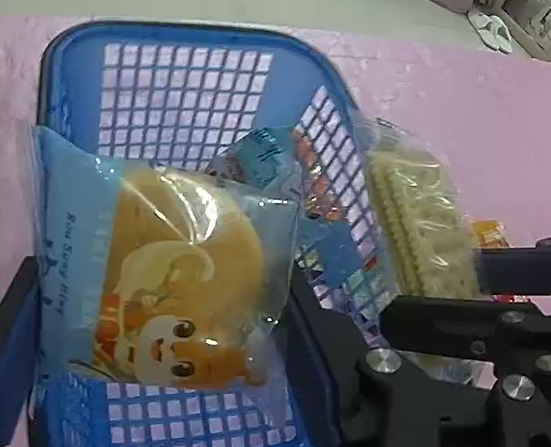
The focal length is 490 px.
Query: If you measured straight from the point at column 314, row 162 to the point at column 383, row 207 with a ruler, what would you get? Use a full sentence.
Result: The direct distance between the point at column 314, row 162 and the point at column 383, row 207 works out to 143 mm.
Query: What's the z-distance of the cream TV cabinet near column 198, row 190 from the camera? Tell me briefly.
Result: There isn't a cream TV cabinet in this view.
Query: how far away is the bread bun packet near column 174, row 266 from the camera in this shot
Use a full sentence.
Result: The bread bun packet near column 174, row 266 appears at a camera distance of 95 mm.
Query: The point at column 498, row 149 is it farther from camera than the point at column 227, row 235? (Y/N)
Result: Y
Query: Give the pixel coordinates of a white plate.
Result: This photo doesn't show any white plate.
